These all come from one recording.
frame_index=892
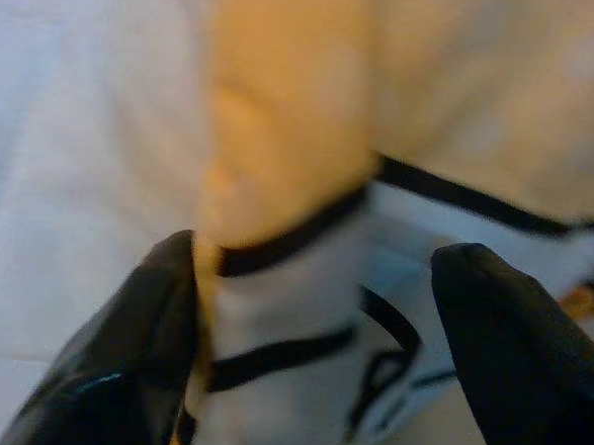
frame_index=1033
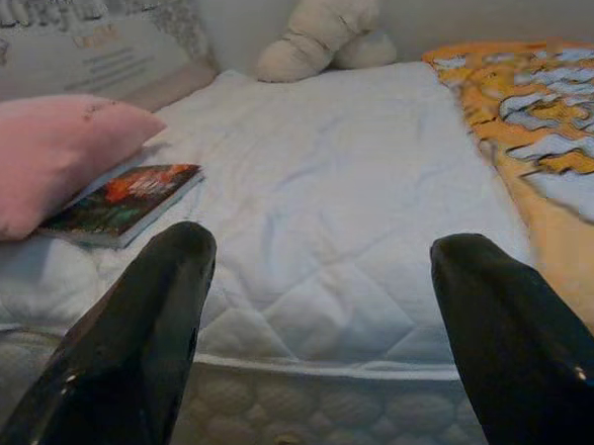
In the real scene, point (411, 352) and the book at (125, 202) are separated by 420 millimetres, point to point.
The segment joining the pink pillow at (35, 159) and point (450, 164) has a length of 556 millimetres.
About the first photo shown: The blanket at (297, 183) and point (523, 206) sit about 72 millimetres from each other.
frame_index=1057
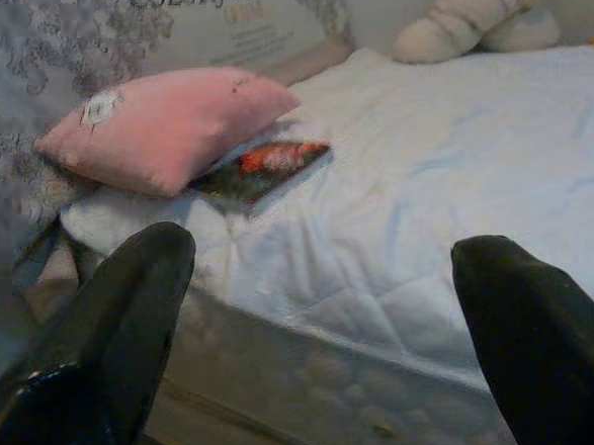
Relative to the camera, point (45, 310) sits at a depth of 725 millimetres.
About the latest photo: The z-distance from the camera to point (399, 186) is 531 millimetres.
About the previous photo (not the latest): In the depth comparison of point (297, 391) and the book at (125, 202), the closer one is point (297, 391).
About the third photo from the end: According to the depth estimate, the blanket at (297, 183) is 73 millimetres from the camera.
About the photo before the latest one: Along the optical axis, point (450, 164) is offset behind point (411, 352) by 197 millimetres.
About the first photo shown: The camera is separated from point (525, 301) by 73 millimetres.
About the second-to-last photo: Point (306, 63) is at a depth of 1293 millimetres.
